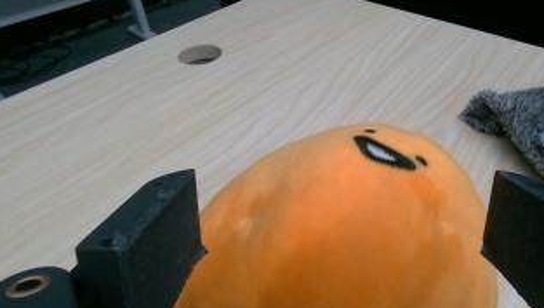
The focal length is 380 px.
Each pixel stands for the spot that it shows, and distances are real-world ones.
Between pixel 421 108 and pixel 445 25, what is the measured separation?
192mm

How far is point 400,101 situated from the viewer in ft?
1.141

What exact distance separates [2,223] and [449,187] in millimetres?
293

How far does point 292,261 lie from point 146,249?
5.5 cm

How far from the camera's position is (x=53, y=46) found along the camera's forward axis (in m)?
2.092

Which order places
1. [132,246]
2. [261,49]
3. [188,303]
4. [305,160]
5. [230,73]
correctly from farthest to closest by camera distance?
1. [261,49]
2. [230,73]
3. [305,160]
4. [188,303]
5. [132,246]

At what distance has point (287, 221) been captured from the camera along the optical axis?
0.406 feet

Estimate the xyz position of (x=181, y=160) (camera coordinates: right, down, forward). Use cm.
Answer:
(-7.1, 0.6, 31.2)

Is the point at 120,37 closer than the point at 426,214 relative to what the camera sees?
No

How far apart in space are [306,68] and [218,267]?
0.313 m

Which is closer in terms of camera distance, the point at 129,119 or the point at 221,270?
the point at 221,270

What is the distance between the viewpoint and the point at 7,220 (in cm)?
28.2

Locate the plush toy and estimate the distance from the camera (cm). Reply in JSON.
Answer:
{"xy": [341, 244], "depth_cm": 11.6}

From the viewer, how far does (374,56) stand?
0.414 m

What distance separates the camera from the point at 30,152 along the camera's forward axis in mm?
338

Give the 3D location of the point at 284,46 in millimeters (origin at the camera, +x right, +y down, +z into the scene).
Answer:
(16, -127, 449)

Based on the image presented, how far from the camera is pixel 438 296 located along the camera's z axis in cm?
11.6

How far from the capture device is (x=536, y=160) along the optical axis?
24.9cm
